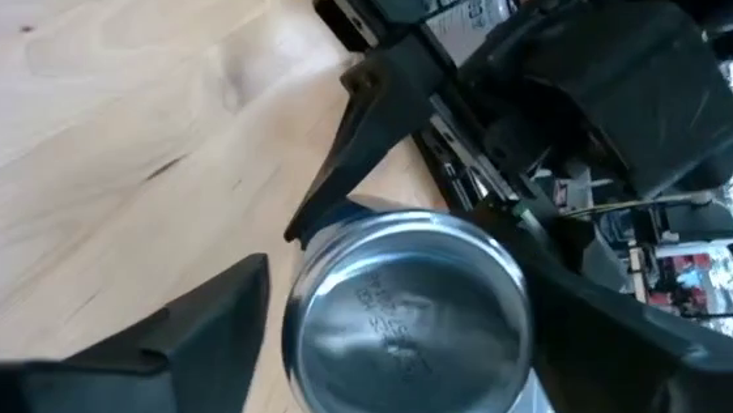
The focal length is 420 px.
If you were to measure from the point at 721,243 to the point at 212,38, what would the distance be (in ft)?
12.40

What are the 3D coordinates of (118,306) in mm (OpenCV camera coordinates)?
(-120, 48, 198)

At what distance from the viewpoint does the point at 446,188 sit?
0.53 meters

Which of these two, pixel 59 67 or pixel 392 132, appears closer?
pixel 392 132

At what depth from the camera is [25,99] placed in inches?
7.14

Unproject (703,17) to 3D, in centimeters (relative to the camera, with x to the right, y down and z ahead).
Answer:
(11.8, -6.6, 15.4)

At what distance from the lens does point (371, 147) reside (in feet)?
0.54

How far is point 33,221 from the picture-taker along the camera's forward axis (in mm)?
175

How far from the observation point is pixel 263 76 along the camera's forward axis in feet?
1.02

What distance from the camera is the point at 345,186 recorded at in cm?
16.6

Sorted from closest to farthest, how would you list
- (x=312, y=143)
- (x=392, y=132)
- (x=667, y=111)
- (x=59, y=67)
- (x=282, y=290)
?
(x=667, y=111) → (x=392, y=132) → (x=59, y=67) → (x=282, y=290) → (x=312, y=143)

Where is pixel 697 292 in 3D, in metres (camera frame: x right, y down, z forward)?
(2.308, 0.600, 3.085)

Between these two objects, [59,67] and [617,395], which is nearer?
[617,395]

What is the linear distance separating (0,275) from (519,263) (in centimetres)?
19.5

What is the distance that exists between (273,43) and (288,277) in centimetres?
18.2

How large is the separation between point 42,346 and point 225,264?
0.10 m

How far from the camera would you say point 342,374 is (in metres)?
0.09

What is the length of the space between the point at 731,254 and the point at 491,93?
11.048 feet

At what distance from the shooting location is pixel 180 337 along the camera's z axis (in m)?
0.06

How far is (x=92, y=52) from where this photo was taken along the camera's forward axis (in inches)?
8.27

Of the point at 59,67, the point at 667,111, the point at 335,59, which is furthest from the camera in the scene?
the point at 335,59

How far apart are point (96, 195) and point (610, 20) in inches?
8.81

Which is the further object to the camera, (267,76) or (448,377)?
(267,76)
